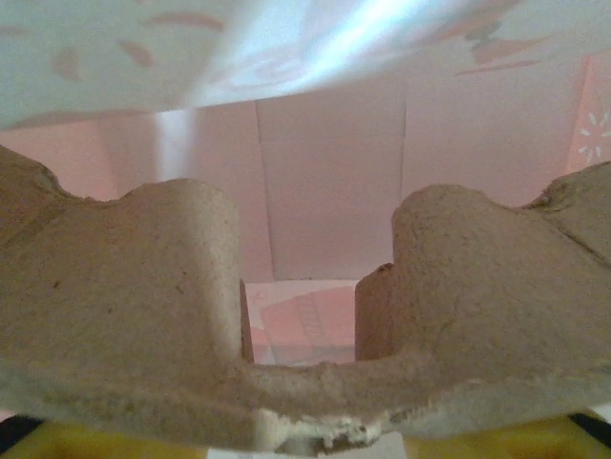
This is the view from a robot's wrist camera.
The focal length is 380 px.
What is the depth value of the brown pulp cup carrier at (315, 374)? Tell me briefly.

Roughly 2.7 inches from the viewpoint.

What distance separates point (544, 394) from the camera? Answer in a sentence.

It's roughly 2.2 inches from the lens.

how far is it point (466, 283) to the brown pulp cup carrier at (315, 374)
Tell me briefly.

About 1.3 inches apart.

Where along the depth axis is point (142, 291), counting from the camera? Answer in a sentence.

It's 2.6 inches away.

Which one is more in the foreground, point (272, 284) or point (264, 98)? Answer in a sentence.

Point (264, 98) is nearer the lens.

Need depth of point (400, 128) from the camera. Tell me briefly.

6.6 inches.

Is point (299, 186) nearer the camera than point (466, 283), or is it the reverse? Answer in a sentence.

The closer one is point (466, 283).

